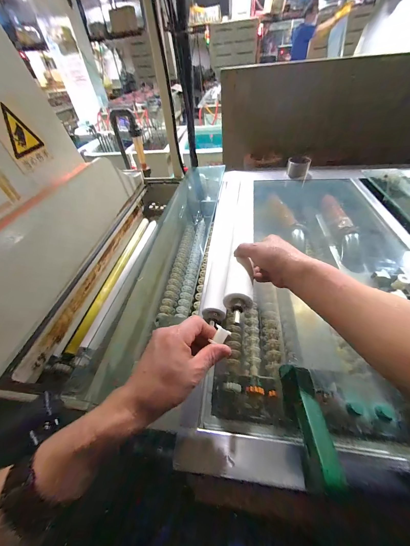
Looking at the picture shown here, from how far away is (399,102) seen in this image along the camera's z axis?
1139 mm

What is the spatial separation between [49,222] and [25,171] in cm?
12.1

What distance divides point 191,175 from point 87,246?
62.1cm

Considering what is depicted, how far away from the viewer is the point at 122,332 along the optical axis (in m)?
0.541

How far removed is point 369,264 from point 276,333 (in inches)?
16.02

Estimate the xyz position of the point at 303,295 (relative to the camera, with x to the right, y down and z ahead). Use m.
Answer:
(0.151, 0.035, 0.311)

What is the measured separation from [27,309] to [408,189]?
1231 millimetres

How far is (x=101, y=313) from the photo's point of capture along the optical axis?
594 mm

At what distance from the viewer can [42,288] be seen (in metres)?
0.542

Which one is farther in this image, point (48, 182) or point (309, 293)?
point (48, 182)

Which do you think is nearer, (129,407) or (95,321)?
(129,407)

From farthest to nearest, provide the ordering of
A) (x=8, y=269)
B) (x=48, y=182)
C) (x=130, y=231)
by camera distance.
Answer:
(x=130, y=231) → (x=48, y=182) → (x=8, y=269)

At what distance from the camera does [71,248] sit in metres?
0.613

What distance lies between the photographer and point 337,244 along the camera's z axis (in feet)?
2.218

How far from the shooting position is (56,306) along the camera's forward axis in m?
0.534

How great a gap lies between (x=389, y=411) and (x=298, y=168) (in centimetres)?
88.9

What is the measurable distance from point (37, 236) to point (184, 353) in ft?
1.618

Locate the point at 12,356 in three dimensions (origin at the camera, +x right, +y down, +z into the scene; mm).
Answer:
(-415, 180, 440)

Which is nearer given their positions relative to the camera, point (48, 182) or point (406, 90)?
point (48, 182)

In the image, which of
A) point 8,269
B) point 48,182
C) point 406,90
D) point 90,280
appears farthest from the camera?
point 406,90

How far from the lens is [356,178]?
0.811 metres

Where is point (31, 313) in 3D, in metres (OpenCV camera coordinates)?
(-0.445, 0.105, 0.523)

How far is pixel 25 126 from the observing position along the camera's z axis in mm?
483
